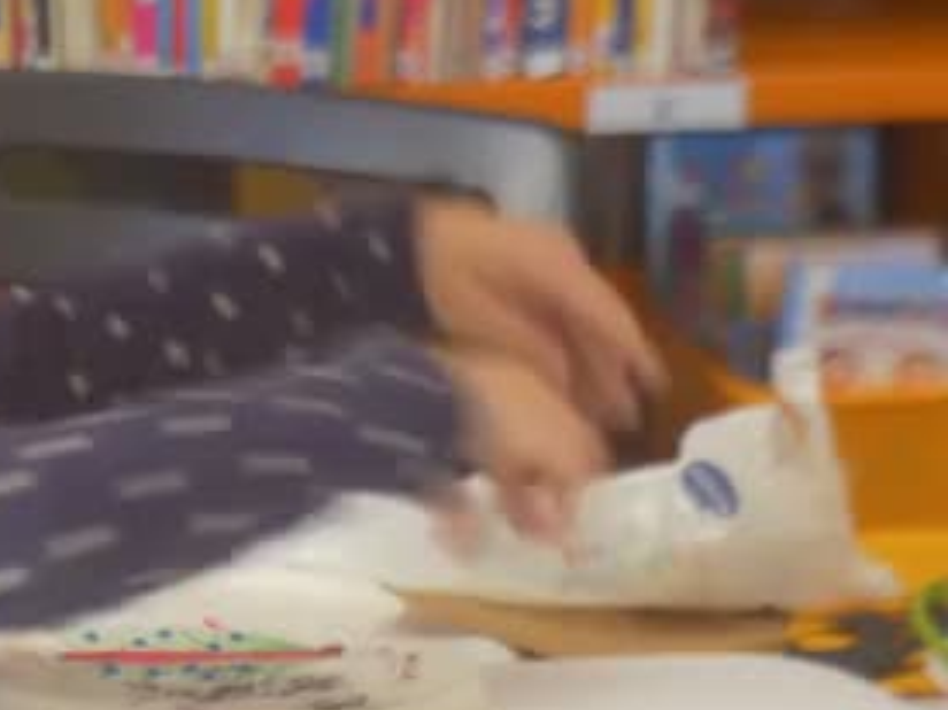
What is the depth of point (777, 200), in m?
2.78
